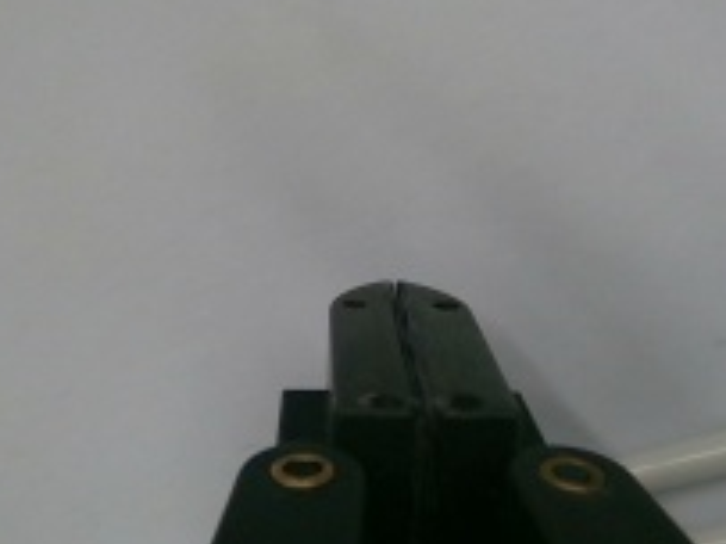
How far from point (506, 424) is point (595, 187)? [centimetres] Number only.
7.0
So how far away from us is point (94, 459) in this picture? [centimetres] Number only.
12.0
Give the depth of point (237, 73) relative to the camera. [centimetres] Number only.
15.1
